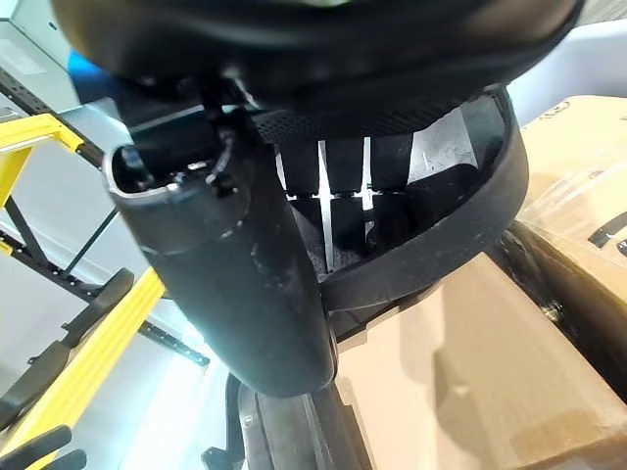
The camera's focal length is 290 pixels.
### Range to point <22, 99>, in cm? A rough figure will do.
approximately 68 cm

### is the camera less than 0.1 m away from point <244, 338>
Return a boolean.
true

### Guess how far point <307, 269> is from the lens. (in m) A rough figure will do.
approximately 0.07 m

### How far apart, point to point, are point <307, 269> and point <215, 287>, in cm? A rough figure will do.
approximately 2 cm

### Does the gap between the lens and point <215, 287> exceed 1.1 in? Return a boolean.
true

